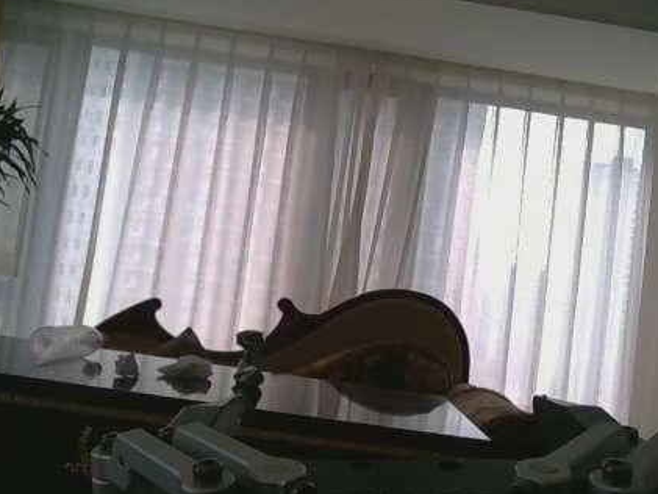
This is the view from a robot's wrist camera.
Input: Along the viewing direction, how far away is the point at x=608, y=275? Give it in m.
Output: 3.22 metres
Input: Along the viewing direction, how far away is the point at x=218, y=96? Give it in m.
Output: 3.31 metres
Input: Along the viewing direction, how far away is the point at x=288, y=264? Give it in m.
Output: 3.23 metres
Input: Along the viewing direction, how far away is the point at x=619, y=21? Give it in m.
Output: 2.40 metres
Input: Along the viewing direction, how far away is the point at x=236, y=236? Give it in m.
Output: 3.24 metres
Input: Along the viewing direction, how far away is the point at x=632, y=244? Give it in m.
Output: 3.23 metres
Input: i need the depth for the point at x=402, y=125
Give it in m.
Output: 3.31 metres
